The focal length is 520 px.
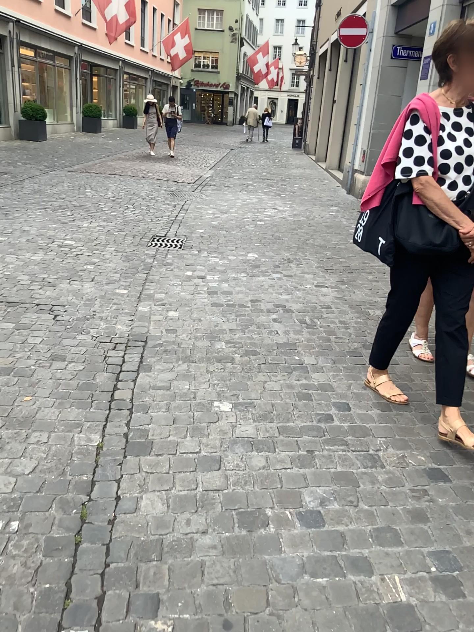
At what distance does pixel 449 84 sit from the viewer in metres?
2.13

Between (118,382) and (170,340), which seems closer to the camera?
(118,382)

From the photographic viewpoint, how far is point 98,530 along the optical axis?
5.68ft

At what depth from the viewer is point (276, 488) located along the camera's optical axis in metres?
1.98

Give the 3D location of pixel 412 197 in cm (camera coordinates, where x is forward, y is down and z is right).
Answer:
(216, -46, 72)

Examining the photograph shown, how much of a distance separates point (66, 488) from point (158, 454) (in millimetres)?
386

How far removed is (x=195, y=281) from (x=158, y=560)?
2931mm

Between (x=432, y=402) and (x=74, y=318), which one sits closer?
(x=432, y=402)

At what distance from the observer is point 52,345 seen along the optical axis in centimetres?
305

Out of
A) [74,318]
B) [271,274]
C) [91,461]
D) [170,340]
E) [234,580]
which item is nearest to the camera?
[234,580]

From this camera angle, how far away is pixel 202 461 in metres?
2.12

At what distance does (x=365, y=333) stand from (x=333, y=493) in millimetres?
1710

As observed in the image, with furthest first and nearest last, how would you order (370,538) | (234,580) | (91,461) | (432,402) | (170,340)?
(170,340) > (432,402) > (91,461) > (370,538) > (234,580)

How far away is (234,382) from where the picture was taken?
9.10 feet

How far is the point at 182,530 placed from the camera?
5.75 ft

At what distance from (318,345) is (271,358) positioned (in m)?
0.37

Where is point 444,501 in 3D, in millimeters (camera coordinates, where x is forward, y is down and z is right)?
(1956, 716, 777)

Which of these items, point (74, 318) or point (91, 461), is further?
point (74, 318)

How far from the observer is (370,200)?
243cm

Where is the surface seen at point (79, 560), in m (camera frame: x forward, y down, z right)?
(1.61, 0.77, -0.48)

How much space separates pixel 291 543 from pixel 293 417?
2.60 feet

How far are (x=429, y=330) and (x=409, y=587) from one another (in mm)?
1598

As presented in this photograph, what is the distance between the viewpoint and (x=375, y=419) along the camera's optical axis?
2.47m
